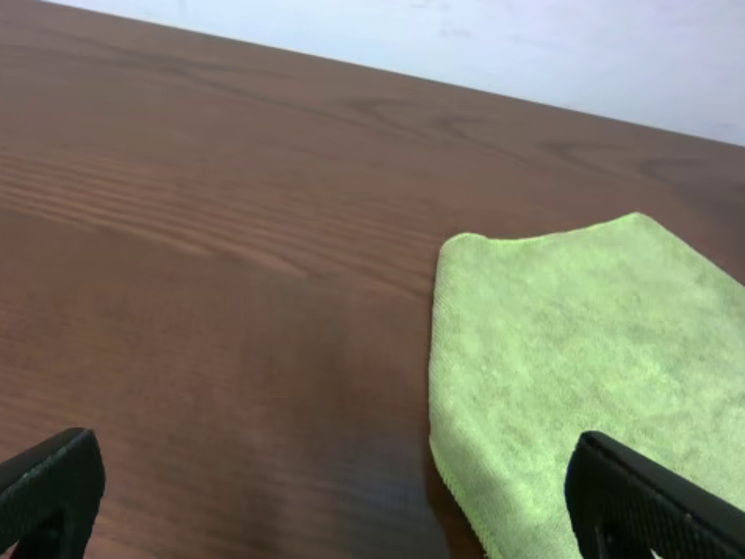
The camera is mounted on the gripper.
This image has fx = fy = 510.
(1) The gripper needs to line up with the cloth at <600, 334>; what side-to-side move does that take?
(1) left: 6.8 inches
(2) right: 6.8 inches
Solution: 2
(2) Along the direction of approach, how far does the cloth lie ahead of the tips?
(1) 8.0 inches
(2) 16.7 inches
Solution: 1
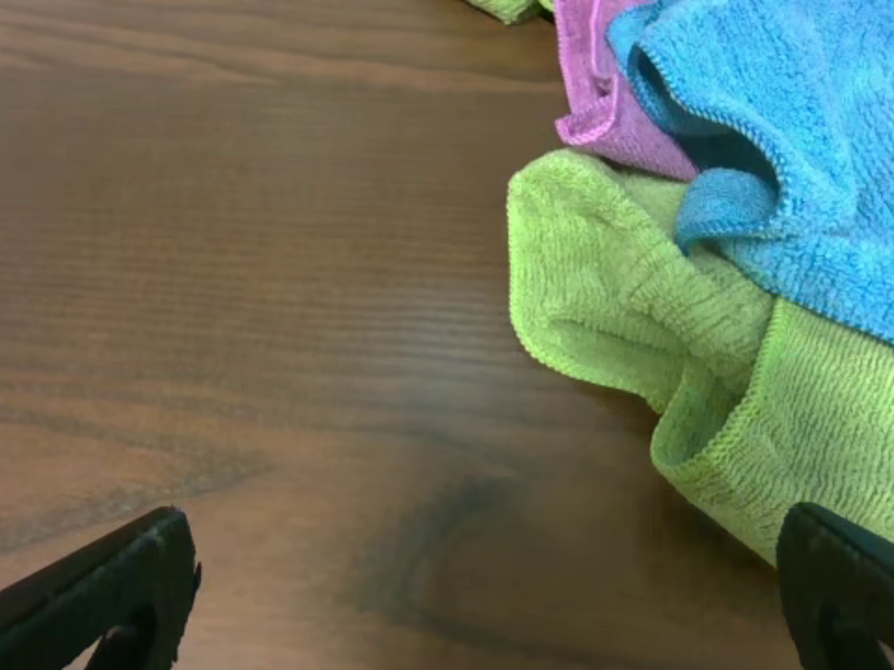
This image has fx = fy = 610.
(3) The gripper needs to line up with the blue cloth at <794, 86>; what side-to-side move does that take?
(1) left: 3.9 inches
(2) right: 3.9 inches
Solution: 2
(4) Along the direction of approach, how far does the blue cloth lie ahead of the tips?
(1) 2.6 inches
(2) 5.2 inches
Solution: 2
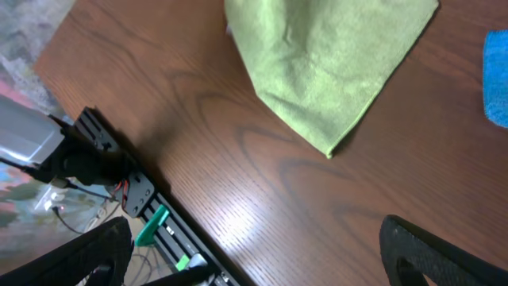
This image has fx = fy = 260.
(5) The gripper needs to line up with the cloth at <490, 62>; what side-to-side move does that take?
(1) right: 11.2 inches
(2) left: 11.2 inches
Solution: 1
(6) Along the direction of approach, how far does the cloth at <490, 62> lie ahead of the tips?
(1) 9.8 inches
(2) 4.6 inches
Solution: 1
